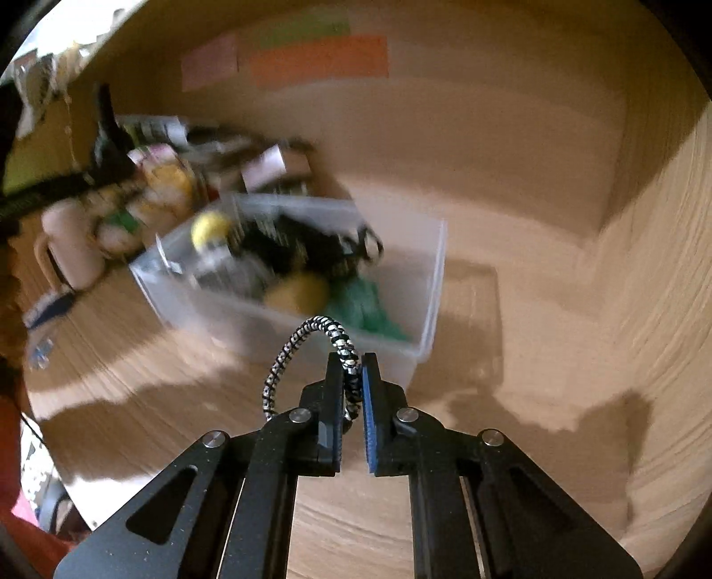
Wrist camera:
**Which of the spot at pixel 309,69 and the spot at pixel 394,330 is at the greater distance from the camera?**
the spot at pixel 309,69

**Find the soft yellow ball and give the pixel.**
208,227

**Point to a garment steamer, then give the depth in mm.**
not in frame

